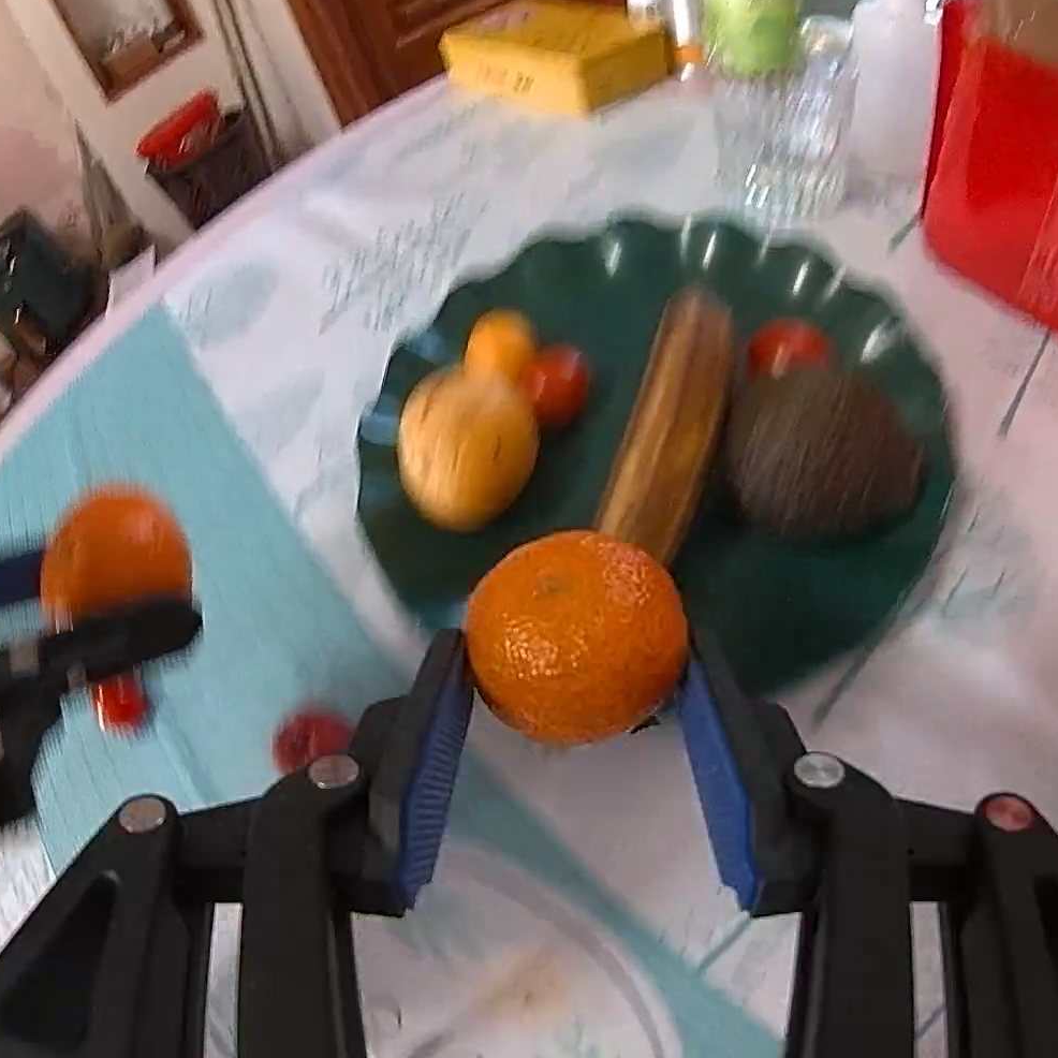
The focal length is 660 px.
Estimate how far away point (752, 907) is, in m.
0.065
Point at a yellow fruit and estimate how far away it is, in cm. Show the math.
Pixel: (466, 430)
Edge pixels: (444, 528), (485, 375)
Apparent size = sqrt((485 - 444)^2 + (528 - 375)^2) = 158 px
True size: about 6.0 cm
Depth = focal length * true size / apparent size = 660 * 6.0 / 158 = 25.1 cm
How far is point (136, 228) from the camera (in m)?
1.276
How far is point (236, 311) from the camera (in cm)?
38.5
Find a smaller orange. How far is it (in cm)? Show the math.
Pixel: (573, 629)
Edge pixels: (472, 671), (680, 602)
Apparent size = sqrt((680 - 472)^2 + (671 - 602)^2) = 219 px
True size: about 3.8 cm
Depth = focal length * true size / apparent size = 660 * 3.8 / 219 = 11.5 cm
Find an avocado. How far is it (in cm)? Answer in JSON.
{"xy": [824, 455], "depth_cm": 19.7}
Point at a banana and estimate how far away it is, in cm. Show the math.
Pixel: (669, 440)
Edge pixels: (632, 409), (718, 438)
Apparent size = sqrt((718 - 632)^2 + (438 - 409)^2) = 91 px
True size: about 3.1 cm
Depth = focal length * true size / apparent size = 660 * 3.1 / 91 = 22.5 cm
